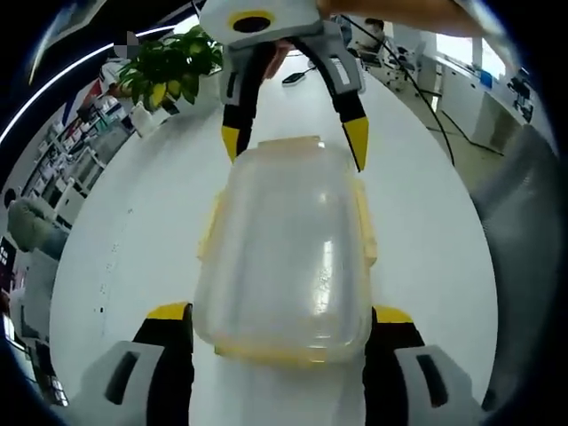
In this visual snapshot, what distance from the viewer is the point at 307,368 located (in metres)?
0.12

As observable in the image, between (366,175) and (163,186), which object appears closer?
(366,175)

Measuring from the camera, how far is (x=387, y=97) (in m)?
0.34

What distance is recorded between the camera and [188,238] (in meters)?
0.23

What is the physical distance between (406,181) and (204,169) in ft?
1.03

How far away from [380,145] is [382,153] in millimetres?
20

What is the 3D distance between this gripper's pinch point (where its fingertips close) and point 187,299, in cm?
12.2

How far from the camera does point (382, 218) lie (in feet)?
0.60

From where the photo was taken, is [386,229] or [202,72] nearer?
[386,229]

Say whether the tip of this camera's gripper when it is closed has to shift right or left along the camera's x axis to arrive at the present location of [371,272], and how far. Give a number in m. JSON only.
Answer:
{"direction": "right", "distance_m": 0.089}

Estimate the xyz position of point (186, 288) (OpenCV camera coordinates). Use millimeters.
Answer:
(-107, 79, 187)

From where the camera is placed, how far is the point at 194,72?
1.099 ft

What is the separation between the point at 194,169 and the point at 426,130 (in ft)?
1.47

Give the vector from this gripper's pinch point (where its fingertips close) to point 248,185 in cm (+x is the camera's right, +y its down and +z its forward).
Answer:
(-2.2, -7.7, 1.3)

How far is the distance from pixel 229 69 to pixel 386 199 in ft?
0.71

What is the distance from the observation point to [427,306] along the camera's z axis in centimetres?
12.3

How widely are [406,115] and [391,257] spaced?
324 millimetres

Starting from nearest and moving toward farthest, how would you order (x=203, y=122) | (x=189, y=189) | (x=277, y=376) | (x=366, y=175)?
(x=277, y=376), (x=366, y=175), (x=189, y=189), (x=203, y=122)

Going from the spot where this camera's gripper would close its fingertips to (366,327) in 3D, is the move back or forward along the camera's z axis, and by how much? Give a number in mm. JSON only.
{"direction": "back", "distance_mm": 45}

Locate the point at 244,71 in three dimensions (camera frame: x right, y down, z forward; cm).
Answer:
(-3.1, -13.0, 12.3)

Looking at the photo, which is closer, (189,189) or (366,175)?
(366,175)

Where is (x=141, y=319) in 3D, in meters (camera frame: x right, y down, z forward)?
(-0.184, 0.132, 0.172)

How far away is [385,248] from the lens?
0.17 metres

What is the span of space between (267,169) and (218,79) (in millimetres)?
452

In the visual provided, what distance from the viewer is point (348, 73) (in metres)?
0.10

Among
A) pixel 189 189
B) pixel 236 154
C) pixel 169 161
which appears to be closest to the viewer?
pixel 236 154

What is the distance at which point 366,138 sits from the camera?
128mm
